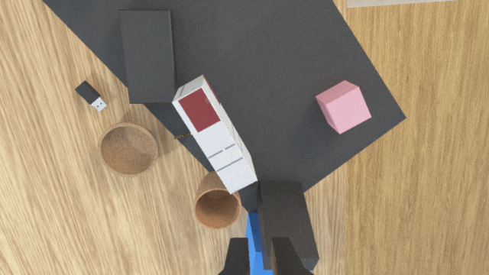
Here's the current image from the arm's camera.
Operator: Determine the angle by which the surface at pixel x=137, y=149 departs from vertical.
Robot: 90 deg
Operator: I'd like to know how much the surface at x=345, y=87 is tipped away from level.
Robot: 90 deg
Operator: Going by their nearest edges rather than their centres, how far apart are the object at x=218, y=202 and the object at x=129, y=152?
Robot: 0.06 metres
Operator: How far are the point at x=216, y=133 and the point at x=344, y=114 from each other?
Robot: 0.14 metres
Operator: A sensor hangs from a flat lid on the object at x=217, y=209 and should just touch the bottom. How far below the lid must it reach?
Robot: 0.05 metres
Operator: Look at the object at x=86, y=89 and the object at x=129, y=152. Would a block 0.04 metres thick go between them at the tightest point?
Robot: No
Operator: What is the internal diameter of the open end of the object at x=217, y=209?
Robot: 0.05 metres
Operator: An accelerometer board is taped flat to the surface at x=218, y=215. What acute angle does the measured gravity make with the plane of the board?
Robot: 5 deg
